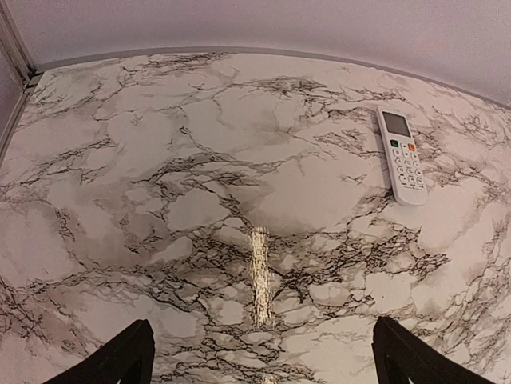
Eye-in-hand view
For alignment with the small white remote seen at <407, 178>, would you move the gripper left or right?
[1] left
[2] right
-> 2
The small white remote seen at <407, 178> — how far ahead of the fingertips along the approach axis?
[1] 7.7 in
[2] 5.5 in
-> 1
